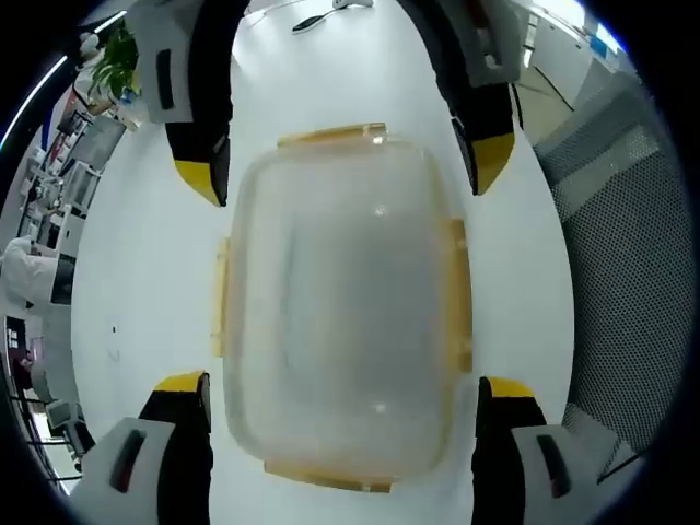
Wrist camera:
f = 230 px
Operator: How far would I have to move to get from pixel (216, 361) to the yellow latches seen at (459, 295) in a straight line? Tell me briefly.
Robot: Estimated: 21.3 cm.
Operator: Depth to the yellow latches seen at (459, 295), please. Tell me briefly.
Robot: 15.0 cm, roughly.
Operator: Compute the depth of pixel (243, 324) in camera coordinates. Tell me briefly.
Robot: Roughly 17.9 cm.
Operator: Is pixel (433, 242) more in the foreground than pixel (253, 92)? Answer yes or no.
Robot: yes
